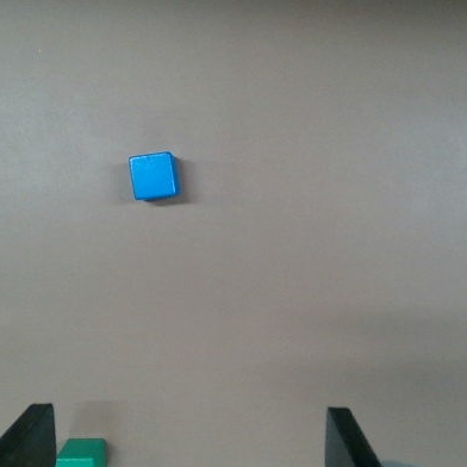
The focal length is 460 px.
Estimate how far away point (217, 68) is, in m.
0.566
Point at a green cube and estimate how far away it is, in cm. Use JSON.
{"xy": [81, 462], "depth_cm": 56.4}
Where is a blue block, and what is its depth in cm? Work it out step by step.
Pixel: (153, 170)
Opposite edges: (151, 153), (158, 198)
Size in pixels = sqrt((158 - 151)^2 + (198 - 153)^2) = 46 px
True size ≈ 5.2 cm
Distance from the camera = focal length * true size / size in pixels = 460 * 5.2 / 46 = 52.0 cm
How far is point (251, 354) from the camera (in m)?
0.602
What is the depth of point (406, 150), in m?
0.577
